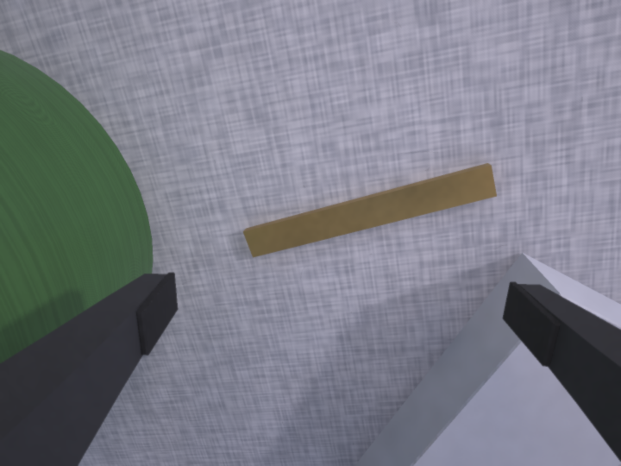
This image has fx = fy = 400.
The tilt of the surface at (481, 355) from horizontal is 90 degrees.
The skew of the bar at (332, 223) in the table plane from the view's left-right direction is 18 degrees.
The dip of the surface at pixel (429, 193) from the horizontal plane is 0 degrees.
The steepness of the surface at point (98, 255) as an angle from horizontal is 84 degrees.
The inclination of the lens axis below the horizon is 68 degrees.
